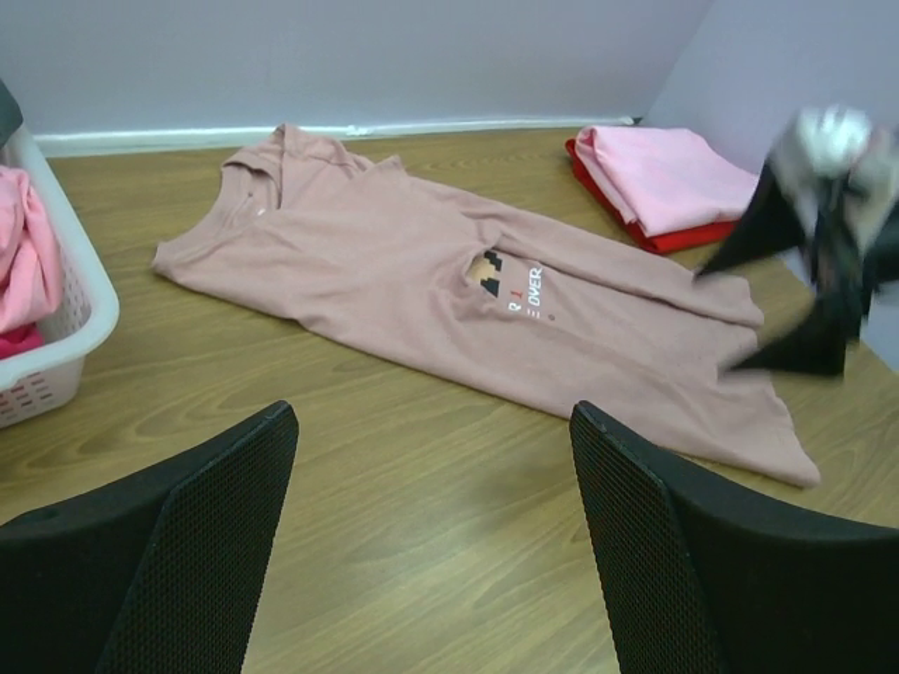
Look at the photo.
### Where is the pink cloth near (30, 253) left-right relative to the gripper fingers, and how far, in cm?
25.9 centimeters left.

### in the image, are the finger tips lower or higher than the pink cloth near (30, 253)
Lower.

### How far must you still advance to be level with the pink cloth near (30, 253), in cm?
Approximately 18.1 centimeters.

